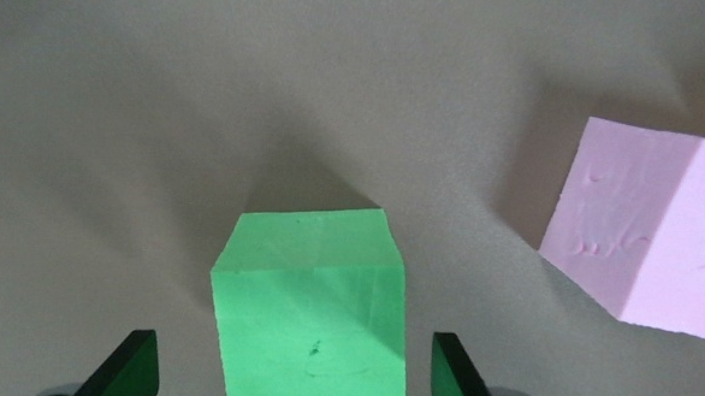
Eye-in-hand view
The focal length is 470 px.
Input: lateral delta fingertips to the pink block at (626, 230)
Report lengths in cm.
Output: right: 11.5
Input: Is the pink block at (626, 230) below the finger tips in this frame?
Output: no
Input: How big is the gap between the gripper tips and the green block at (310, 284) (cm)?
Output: 3.8
